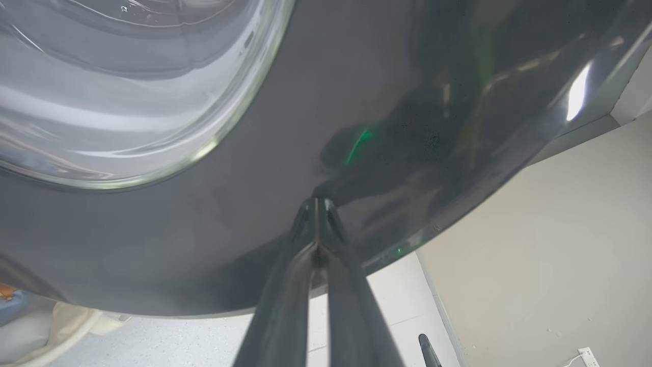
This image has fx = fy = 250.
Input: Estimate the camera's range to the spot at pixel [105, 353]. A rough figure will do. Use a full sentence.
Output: The spot at pixel [105, 353] sits 41 centimetres from the camera.
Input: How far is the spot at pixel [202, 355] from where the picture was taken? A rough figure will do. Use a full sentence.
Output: From the viewpoint of this photo, the spot at pixel [202, 355] is 55 centimetres away.
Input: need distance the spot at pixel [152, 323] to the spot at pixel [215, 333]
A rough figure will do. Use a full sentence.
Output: The vector from the spot at pixel [152, 323] to the spot at pixel [215, 333] has a length of 15 centimetres.
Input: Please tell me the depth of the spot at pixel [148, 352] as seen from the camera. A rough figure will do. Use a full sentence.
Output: In this image, the depth of the spot at pixel [148, 352] is roughly 47 centimetres.
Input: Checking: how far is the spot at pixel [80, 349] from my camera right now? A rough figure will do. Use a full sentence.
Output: The spot at pixel [80, 349] appears at a camera distance of 39 centimetres.
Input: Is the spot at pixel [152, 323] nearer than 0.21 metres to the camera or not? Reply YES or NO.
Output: NO.
